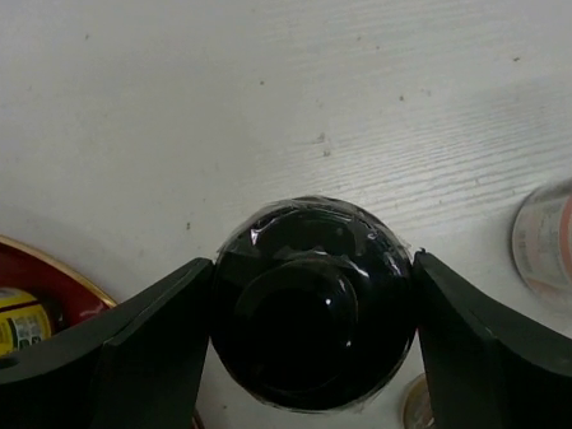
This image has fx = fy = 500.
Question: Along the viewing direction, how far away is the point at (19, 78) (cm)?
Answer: 26.3 cm

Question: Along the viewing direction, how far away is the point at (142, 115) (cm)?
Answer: 25.6 cm

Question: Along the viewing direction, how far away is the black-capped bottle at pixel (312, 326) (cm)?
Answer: 11.6 cm

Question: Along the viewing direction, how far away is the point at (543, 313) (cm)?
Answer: 22.9 cm

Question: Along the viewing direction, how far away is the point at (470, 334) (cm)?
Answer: 8.8 cm

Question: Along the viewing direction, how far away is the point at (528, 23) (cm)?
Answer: 24.1 cm

